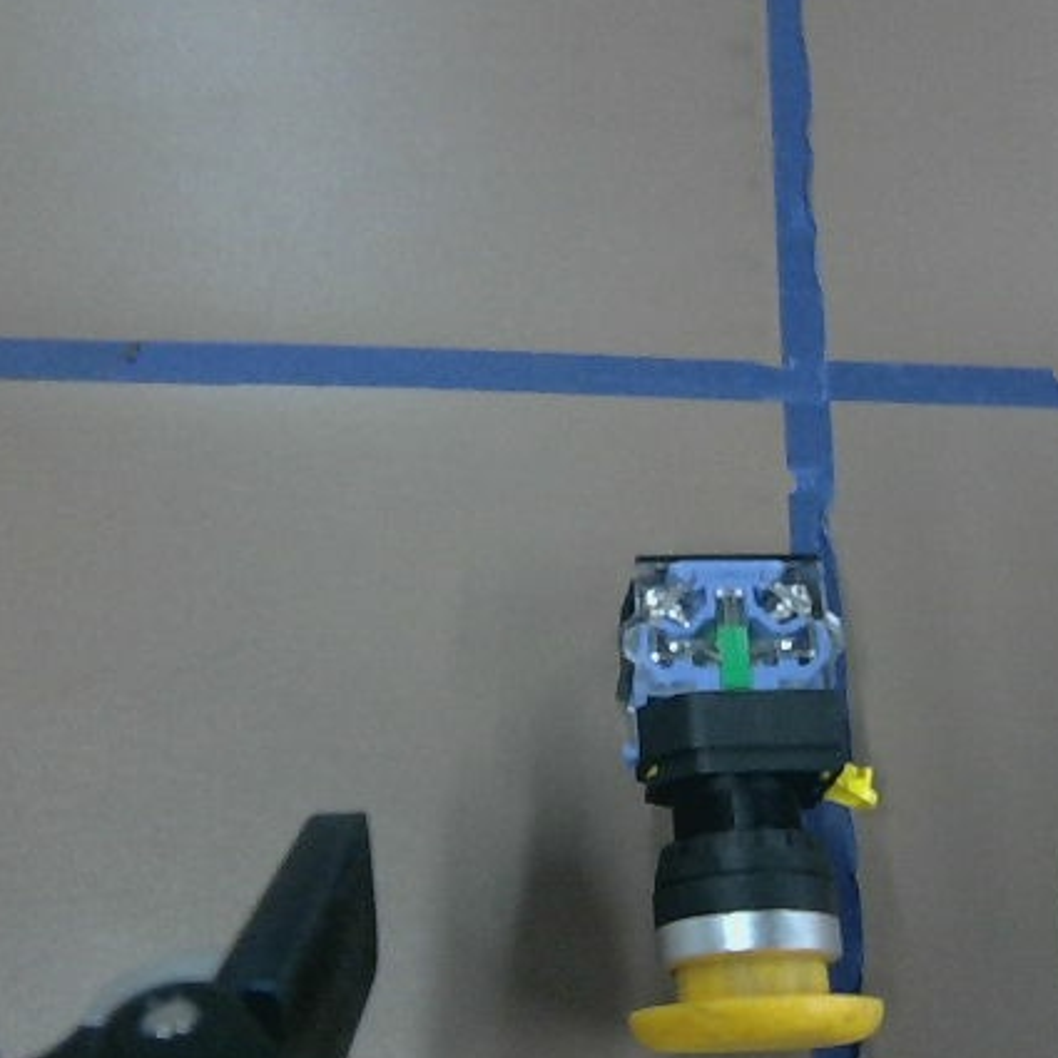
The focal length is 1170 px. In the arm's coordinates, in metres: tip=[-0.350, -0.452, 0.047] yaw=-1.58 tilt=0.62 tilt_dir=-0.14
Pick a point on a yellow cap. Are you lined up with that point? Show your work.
Yellow cap: pixel (750, 999)
Going straight down, the gripper lands at: (699, 873)
Gap right in the picture ~ 0.007 m
Gap up in the picture ~ -0.018 m
Picture right, in the arm's axes = (cos(yaw), sin(yaw)) = (cos(-1.58), sin(-1.58)) = (-0.009, -1.000)
Picture up, in the arm's axes = (-sin(yaw), cos(yaw)) = (1.000, -0.009)
Move = gap right * picture right + gap up * picture up = 0.007 * (-0.009, -1.000) + (-0.018) * (1.000, -0.009) = (-0.018, -0.007) m
Goal = tip + move = (-0.350, -0.452) + (-0.018, -0.007) = (-0.368, -0.459) m
Length of the move = sqrt((-0.018)**2 + (-0.007)**2) = 0.019 m
Lined up (within 0.02 m)? 0.019 < 0.02, so yes
